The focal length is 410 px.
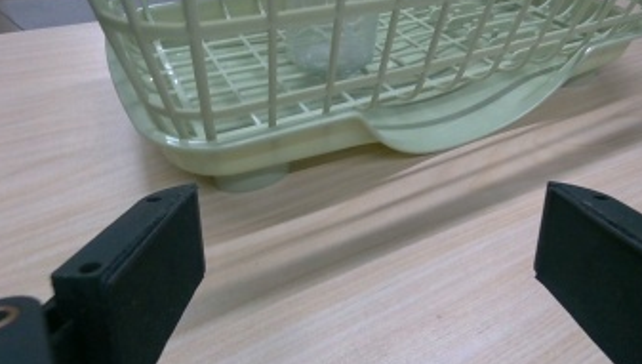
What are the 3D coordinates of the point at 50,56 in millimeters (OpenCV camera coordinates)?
(-234, -109, 363)

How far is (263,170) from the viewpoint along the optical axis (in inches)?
9.18

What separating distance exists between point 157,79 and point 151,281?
11.5cm

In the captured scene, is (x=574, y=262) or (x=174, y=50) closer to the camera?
(x=574, y=262)

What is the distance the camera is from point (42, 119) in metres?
0.294

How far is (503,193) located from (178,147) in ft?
0.601

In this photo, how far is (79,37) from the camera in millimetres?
395

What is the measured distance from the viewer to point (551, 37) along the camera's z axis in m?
0.273

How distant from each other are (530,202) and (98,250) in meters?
0.230

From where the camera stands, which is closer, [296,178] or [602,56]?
[296,178]

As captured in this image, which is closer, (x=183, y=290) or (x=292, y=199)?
(x=183, y=290)

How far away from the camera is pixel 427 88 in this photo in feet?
0.875

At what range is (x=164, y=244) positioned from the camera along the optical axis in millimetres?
81

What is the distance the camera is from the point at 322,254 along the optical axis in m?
0.209

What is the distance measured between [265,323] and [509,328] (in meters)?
0.107

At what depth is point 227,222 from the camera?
22.4 cm

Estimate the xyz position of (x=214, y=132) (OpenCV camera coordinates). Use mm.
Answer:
(-49, -23, 193)
